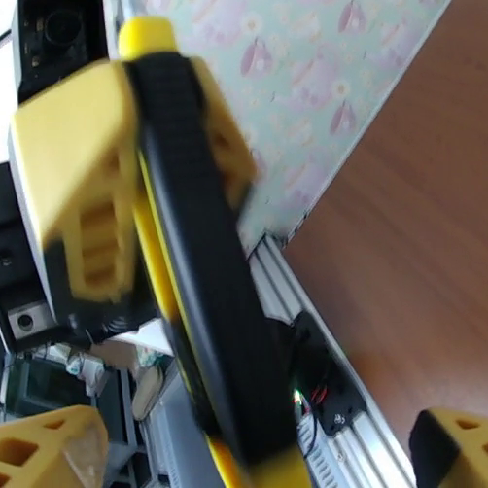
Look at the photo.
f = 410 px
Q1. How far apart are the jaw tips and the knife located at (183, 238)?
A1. 2.0 in

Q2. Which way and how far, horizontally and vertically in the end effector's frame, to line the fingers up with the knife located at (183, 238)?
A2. left: 0.7 in, up: 1.9 in

